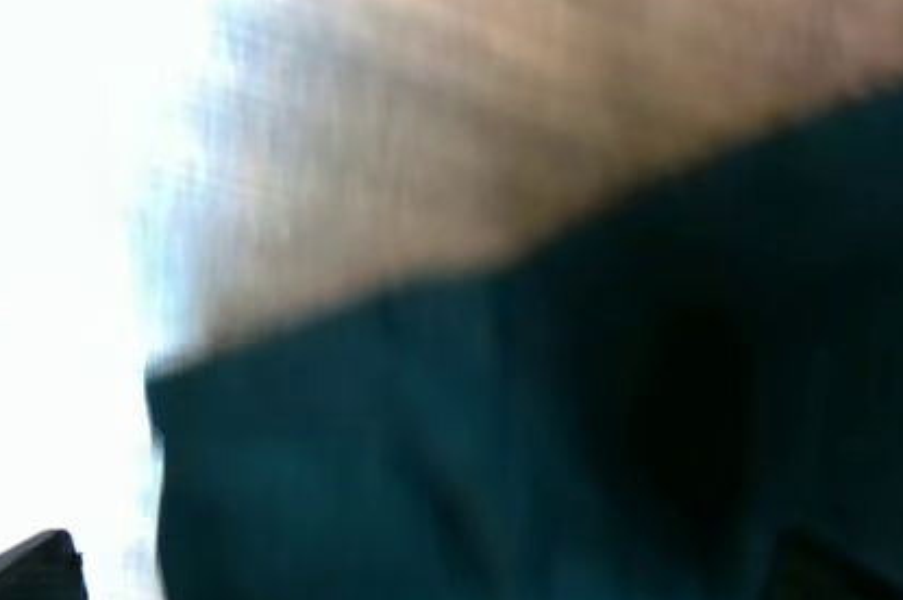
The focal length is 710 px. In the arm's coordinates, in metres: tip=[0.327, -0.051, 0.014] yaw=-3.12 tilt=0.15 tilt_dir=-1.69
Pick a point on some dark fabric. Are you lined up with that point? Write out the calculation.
Dark fabric: pixel (495, 470)
Going straight down, the gripper lands at: (421, 491)
Gap right in the picture ≈ 0.012 m
Gap up in the picture ≈ 0.003 m
Picture right, in the arm's axes = (cos(yaw), sin(yaw)) = (cos(-3.12), sin(-3.12)) = (-1.000, -0.022)
Picture up, in the arm's axes = (-sin(yaw), cos(yaw)) = (0.022, -1.000)
Move = gap right · picture right + gap up · picture up = 0.012 · (-1.000, -0.022) + 0.003 · (0.022, -1.000) = (-0.012, -0.003) m
New position = tip + move = (0.327, -0.051) + (-0.012, -0.003) = (0.315, -0.054) m
Distance to move = √((-0.012)² + (-0.003)²) = 0.012 m
Lined up (within 0.02 m)? 0.012 < 0.02, so yes
